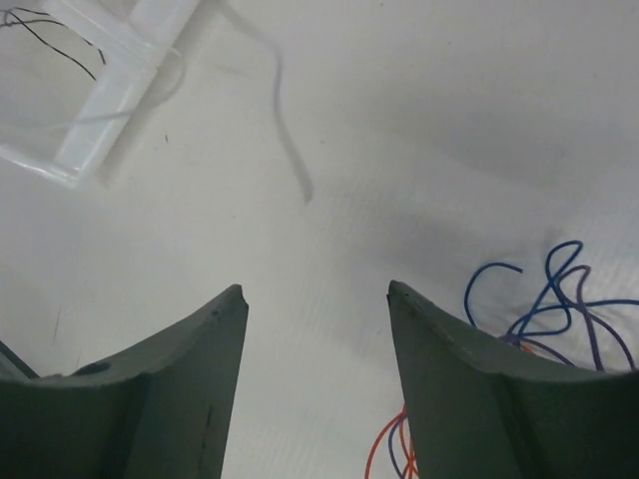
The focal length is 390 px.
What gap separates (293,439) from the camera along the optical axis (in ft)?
0.848

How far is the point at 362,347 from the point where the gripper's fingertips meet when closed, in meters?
0.099

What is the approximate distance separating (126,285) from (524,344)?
0.298 metres

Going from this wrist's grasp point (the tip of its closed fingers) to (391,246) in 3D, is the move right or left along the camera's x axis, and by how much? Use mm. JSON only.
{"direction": "right", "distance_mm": 42}

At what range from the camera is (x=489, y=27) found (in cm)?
19.5

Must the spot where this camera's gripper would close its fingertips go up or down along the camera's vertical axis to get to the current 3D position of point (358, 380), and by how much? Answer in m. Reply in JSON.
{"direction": "down", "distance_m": 0.065}

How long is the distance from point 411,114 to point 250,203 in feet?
0.391

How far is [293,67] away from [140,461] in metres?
0.234

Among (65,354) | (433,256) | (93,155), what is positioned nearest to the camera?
(433,256)

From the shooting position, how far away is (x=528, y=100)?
189 mm

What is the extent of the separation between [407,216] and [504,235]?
5.1cm

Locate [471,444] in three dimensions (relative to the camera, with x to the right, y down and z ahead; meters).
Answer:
(0.027, 0.036, 0.070)

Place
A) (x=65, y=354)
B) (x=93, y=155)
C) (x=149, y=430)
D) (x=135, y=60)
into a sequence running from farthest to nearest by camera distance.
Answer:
(x=65, y=354), (x=93, y=155), (x=135, y=60), (x=149, y=430)

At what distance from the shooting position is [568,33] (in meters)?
0.180

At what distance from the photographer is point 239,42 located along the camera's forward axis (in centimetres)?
26.3

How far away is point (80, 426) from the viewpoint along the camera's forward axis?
5.1 cm

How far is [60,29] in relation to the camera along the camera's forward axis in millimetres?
342

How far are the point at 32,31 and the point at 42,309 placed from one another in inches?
10.37

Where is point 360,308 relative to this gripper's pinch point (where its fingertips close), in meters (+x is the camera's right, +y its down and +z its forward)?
(0.025, 0.021, 0.084)

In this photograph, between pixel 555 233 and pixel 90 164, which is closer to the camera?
pixel 555 233

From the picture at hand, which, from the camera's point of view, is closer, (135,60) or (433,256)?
(433,256)

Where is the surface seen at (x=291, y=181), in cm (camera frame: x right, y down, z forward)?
(-1.9, -4.1, 25.0)

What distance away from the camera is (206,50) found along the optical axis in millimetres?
275

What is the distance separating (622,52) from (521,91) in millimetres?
41

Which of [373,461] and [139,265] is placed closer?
[373,461]

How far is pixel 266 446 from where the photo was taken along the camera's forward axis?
268 mm

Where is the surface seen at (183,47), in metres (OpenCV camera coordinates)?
(-0.100, -0.144, 0.281)
